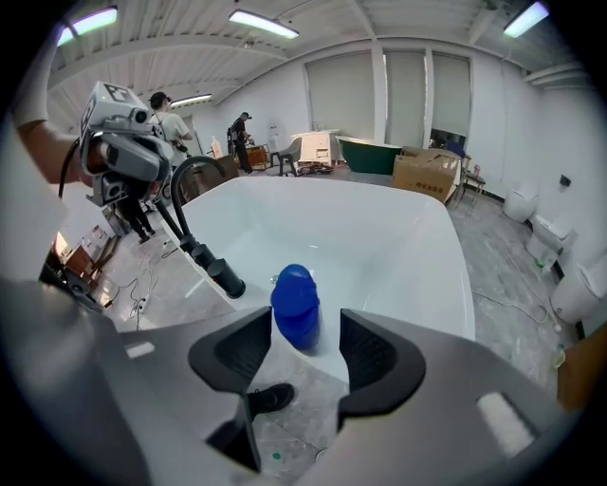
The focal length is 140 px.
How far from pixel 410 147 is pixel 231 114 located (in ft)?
18.29

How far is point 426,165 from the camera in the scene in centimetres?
130.4

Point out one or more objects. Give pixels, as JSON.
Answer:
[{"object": "bottle", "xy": [296, 309]}]

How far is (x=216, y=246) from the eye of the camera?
1.06 meters

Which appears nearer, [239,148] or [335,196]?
[335,196]

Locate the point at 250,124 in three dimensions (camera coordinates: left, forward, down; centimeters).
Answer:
(182.9, 381.1, -382.3)

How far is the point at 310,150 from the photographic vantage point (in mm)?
3085

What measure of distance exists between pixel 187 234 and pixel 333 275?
752 mm

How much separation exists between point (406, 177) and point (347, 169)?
1675 millimetres

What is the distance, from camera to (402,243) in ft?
2.02

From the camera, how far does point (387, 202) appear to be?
63.0cm

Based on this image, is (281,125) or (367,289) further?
(281,125)

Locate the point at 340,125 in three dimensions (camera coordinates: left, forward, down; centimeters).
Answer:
(-84.0, 286.1, -275.9)

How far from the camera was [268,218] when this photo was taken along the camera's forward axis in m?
1.13

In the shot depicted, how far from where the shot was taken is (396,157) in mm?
1707

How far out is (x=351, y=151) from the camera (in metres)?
2.48

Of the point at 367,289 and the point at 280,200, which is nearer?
the point at 367,289

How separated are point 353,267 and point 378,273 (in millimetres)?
168
